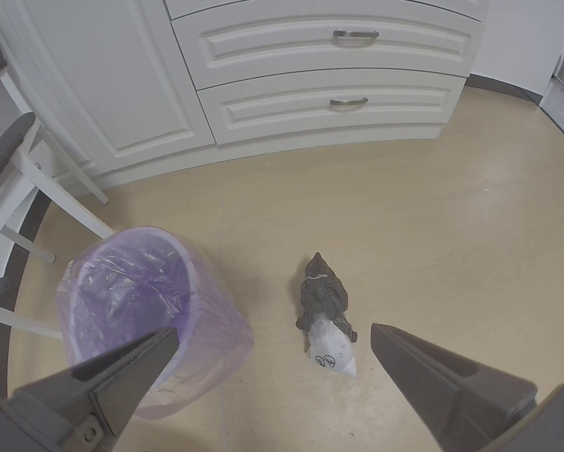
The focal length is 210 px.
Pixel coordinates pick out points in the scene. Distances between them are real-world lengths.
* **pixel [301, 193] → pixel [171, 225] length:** 39.1 cm
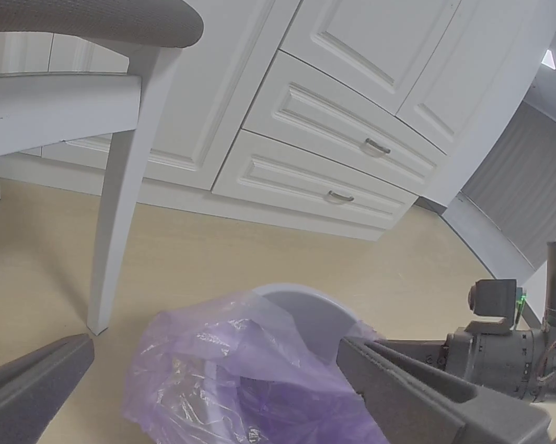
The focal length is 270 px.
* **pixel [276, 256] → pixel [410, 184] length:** 57.2 cm
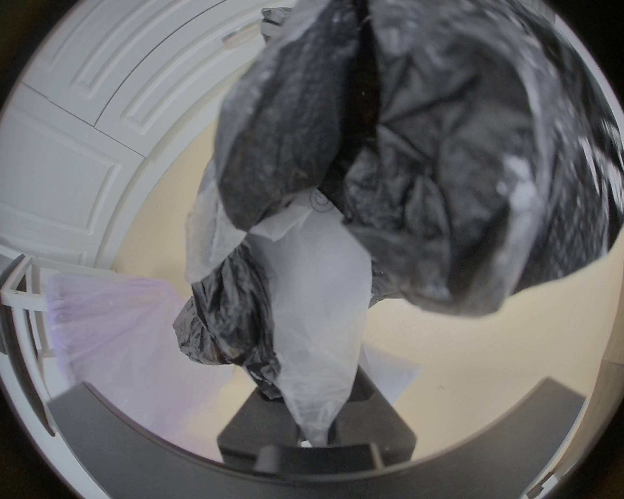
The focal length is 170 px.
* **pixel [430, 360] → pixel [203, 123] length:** 71.7 cm
